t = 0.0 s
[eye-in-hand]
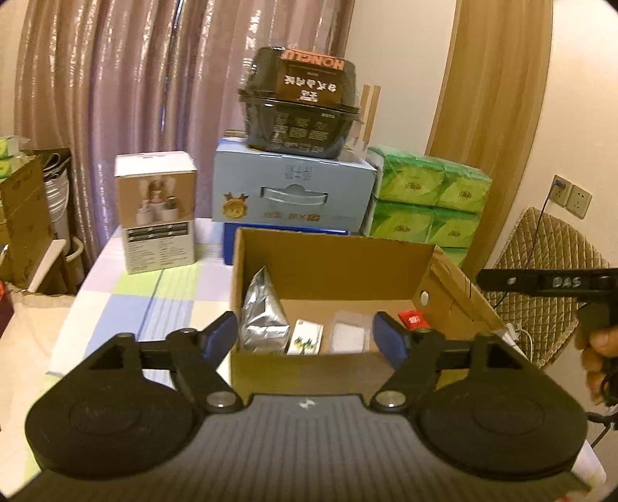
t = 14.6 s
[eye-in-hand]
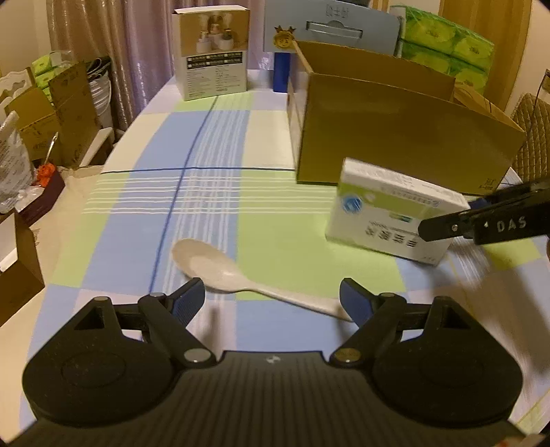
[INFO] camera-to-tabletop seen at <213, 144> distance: 33 cm
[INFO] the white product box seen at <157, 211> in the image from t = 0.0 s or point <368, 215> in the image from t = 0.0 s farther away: point <368, 215> in the image from t = 0.0 s
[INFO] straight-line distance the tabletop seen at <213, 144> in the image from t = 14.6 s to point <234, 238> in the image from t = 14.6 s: 16 cm
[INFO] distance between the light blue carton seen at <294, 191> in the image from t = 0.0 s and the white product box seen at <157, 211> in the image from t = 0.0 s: 22 cm
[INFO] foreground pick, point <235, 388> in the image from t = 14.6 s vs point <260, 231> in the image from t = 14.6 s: point <235, 388> in the image from t = 14.6 s
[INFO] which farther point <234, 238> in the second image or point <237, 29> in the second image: point <237, 29> in the second image
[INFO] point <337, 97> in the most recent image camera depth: 21 cm
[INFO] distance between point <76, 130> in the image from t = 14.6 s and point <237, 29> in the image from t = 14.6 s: 83 cm
